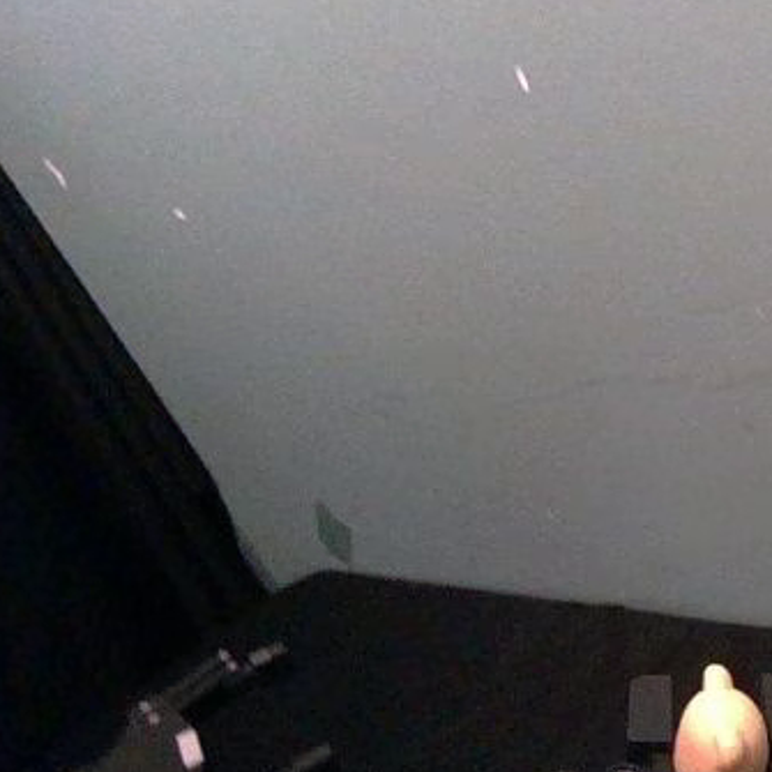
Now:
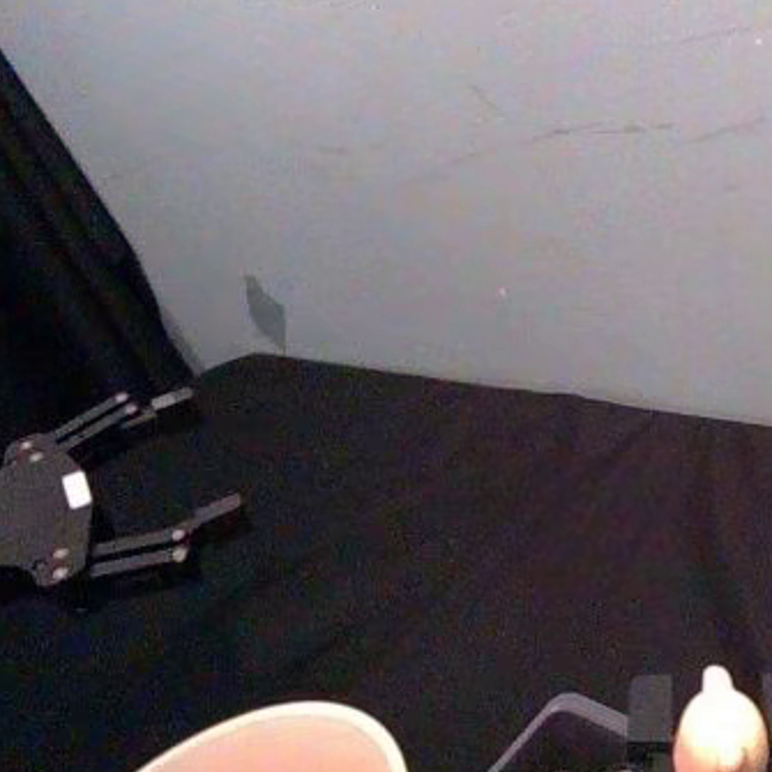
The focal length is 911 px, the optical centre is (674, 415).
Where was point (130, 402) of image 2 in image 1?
[231, 659]
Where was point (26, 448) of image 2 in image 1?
[146, 710]
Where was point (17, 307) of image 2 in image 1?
[109, 541]
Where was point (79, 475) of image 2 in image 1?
[191, 734]
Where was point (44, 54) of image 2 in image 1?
[144, 321]
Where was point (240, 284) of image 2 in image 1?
[311, 509]
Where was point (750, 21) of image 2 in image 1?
[749, 298]
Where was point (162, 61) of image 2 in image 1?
[246, 326]
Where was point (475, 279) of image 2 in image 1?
[525, 505]
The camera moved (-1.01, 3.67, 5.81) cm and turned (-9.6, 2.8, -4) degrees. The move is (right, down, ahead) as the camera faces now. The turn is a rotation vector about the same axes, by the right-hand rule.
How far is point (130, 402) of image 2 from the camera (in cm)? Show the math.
Match in image 1: (231, 659)
Lens distortion: small
With the camera's turn undone = (231, 659) rotated by (9.6, -2.8, 4) degrees = (177, 473)
Shift in y = 473 − 402 = 71 px
Pixels from centre = 473 − 415 = 58 px
Depth = (focal length × move down − pixels from centre × move ahead) / shift = (911 × 3.67 − 58 × 5.81) / 71 = (3343.37 − 336.98) / 71 = 3006.39 / 71 = 42.3 cm
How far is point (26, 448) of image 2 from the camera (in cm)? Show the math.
Match in image 1: (146, 710)
Lens distortion: too large to triangulate
Estimated depth ≈ 38.6 cm
